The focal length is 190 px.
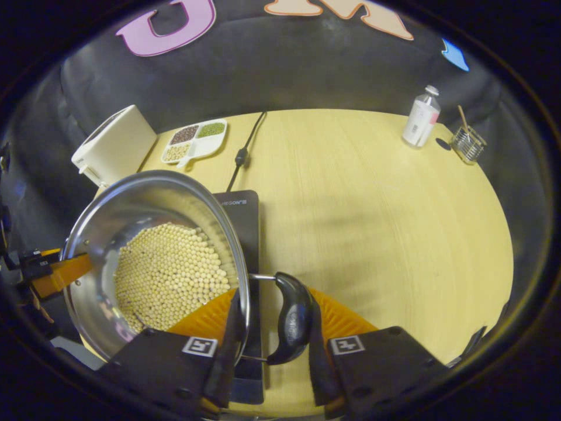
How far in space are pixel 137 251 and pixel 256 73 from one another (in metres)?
0.47

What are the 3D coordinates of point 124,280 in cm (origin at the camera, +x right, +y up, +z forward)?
(-21.9, -11.1, 17.6)

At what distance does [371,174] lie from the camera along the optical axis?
0.966 ft

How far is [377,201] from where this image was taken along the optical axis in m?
0.26

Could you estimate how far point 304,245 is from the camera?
0.779 ft

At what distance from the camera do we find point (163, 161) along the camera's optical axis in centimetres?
34.1

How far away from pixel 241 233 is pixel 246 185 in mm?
118

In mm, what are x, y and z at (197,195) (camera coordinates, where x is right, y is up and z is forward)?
(-72, 16, 150)

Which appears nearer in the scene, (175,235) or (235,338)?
(235,338)

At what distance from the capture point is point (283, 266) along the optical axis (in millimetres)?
225

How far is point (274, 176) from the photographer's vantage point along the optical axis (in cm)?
30.6

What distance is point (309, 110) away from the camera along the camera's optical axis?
1.393 feet

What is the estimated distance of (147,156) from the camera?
0.39m

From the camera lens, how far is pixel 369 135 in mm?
355

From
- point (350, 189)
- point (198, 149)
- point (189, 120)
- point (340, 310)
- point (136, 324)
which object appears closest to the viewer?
point (340, 310)

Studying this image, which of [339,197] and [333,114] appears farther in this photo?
[333,114]

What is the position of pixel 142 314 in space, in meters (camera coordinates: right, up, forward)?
(-0.174, -0.150, 0.154)

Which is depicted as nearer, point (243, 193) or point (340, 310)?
point (340, 310)

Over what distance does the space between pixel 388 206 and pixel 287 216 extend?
159 mm

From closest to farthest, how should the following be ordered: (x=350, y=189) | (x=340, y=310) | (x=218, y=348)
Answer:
1. (x=218, y=348)
2. (x=340, y=310)
3. (x=350, y=189)

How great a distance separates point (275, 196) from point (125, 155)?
1.232ft

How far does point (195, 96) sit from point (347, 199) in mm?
464

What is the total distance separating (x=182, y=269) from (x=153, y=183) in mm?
117
